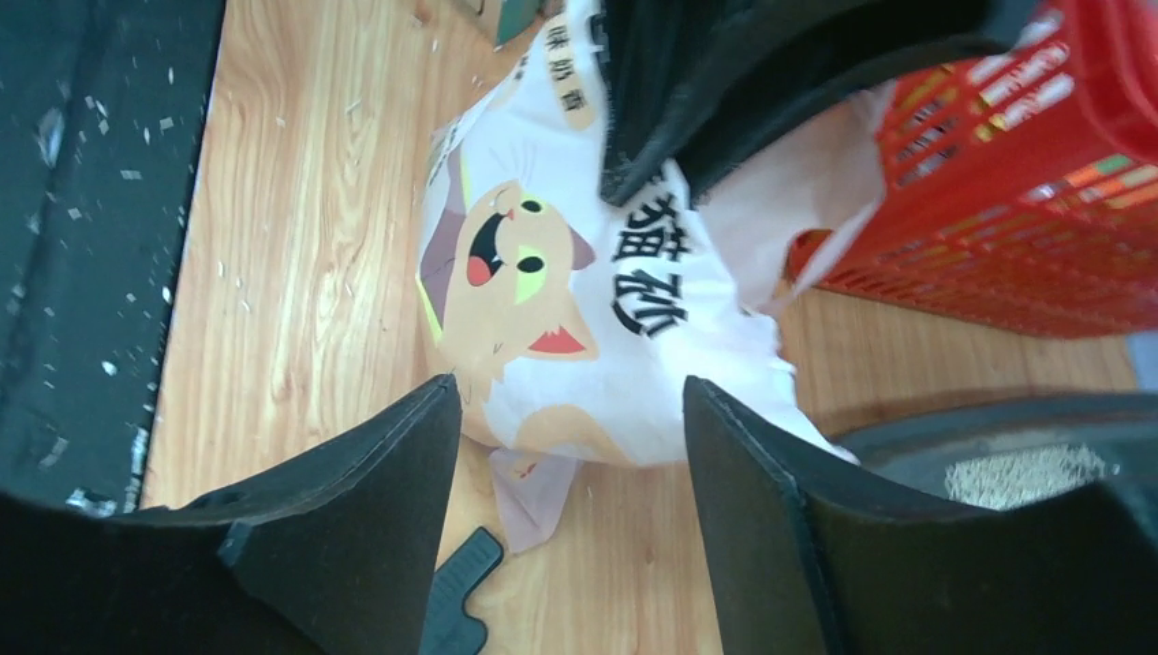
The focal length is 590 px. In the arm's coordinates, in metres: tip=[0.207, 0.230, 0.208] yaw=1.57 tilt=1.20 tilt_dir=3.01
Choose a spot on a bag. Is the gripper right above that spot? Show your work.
Bag: pixel (589, 296)
Where the gripper would land: (491, 432)
Error right in the picture ≈ 0.025 m
Error up in the picture ≈ 0.043 m
Picture right, in the arm's axes = (cos(yaw), sin(yaw)) = (cos(1.57), sin(1.57)) = (0.001, 1.000)
Picture up, in the arm's axes = (-sin(yaw), cos(yaw)) = (-1.000, 0.001)
Move = error right × picture right + error up × picture up = 0.025 × (0.001, 1.000) + 0.043 × (-1.000, 0.001) = (-0.043, 0.025) m
New position = tip + move = (0.207, 0.230) + (-0.043, 0.025) = (0.164, 0.255) m
Length of the move = √((-0.043)² + 0.025²) = 0.050 m
Lined up (within 0.02 m)? 0.050 ≥ 0.02, so no
